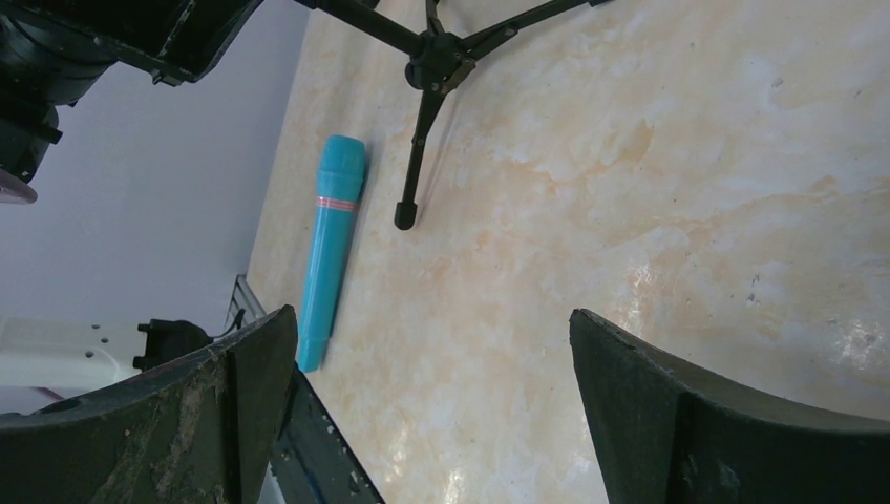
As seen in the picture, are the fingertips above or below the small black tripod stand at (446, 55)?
Below.

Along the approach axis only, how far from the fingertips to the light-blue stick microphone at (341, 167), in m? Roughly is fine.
~0.26 m.

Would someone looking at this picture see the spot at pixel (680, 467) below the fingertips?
Yes.

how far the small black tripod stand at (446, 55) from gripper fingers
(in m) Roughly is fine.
~0.21 m.

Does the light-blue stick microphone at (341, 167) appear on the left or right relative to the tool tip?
Left.

